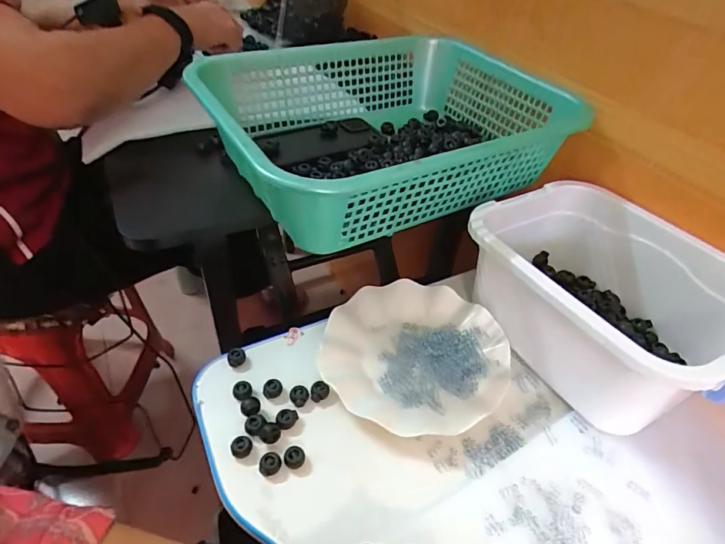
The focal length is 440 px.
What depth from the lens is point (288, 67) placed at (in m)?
0.536

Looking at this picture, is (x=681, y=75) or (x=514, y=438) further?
(x=681, y=75)

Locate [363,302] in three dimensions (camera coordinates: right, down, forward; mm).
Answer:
(1, 34, 489)

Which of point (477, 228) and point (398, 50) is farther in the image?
point (398, 50)

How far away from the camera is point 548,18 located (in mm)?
558

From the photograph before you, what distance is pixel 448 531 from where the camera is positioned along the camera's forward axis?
1.106 feet

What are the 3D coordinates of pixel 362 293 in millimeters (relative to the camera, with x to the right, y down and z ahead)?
(0, 25, 495)

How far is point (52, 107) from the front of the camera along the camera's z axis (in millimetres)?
465

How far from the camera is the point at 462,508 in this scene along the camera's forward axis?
0.349 m

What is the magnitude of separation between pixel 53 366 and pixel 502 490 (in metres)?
0.798

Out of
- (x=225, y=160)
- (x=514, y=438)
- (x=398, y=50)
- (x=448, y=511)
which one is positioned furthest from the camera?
(x=398, y=50)

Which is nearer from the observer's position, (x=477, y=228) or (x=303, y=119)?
(x=477, y=228)

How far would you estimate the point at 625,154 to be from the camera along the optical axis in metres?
0.555

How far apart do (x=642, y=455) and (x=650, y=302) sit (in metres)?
0.173

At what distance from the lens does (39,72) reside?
44.6cm

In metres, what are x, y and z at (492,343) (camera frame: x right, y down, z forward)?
(0.136, 0.074, 0.458)

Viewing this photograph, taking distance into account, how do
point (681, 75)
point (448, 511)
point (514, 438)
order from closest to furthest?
point (448, 511) < point (514, 438) < point (681, 75)

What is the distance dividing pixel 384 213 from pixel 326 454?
22.1 centimetres

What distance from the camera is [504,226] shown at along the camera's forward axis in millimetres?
491

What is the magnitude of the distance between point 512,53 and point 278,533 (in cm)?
62.3

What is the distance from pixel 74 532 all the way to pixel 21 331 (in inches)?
22.52

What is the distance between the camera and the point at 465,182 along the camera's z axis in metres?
0.440

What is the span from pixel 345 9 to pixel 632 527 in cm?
83.7
